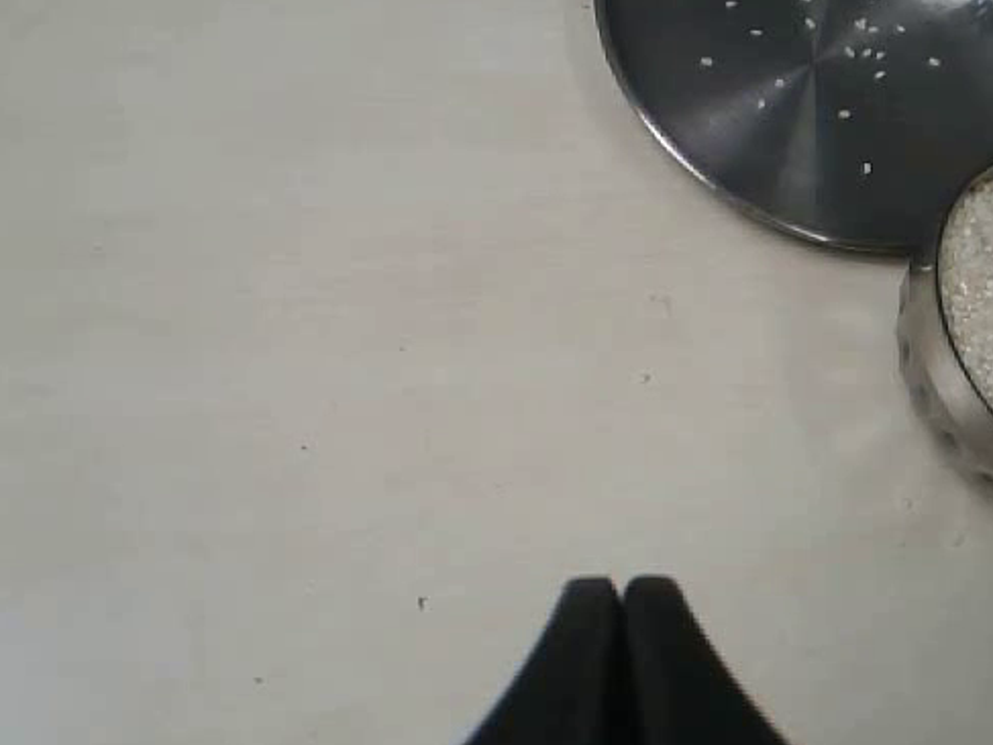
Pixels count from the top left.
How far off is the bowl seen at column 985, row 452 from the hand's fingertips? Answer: The bowl seen at column 985, row 452 lies roughly 0.233 m from the fingertips.
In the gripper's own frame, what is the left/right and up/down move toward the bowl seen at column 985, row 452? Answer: To line the gripper up with the bowl seen at column 985, row 452 in its own frame, it should move 0.118 m right and 0.060 m down.
